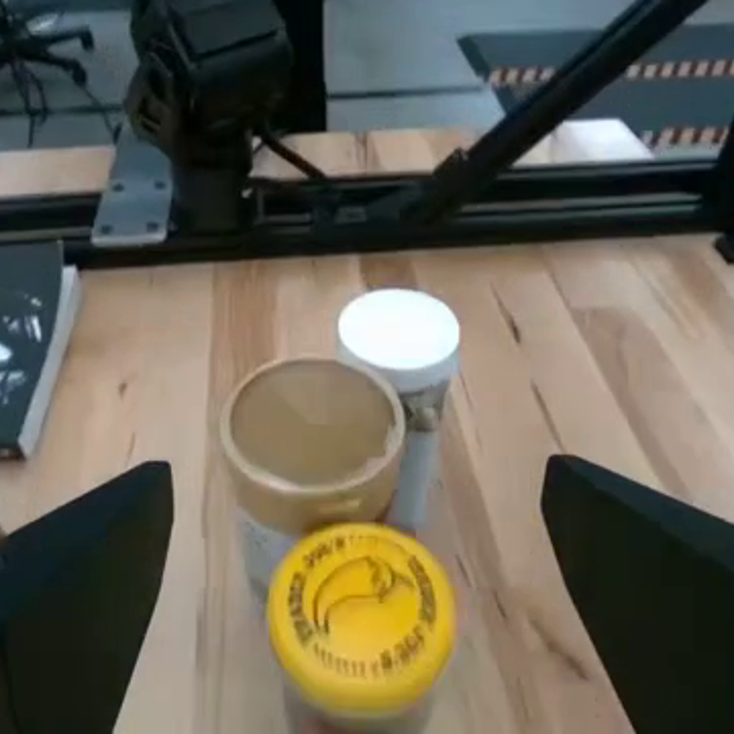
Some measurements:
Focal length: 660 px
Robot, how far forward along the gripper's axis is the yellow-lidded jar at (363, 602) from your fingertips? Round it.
Roughly 4 cm

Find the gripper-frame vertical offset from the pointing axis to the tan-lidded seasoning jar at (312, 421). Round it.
Down by 3 cm

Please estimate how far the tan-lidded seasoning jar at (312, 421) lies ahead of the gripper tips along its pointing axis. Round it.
Roughly 10 cm

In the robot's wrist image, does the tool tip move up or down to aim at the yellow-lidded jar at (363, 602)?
Down

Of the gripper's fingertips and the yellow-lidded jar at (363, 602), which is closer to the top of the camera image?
The gripper's fingertips

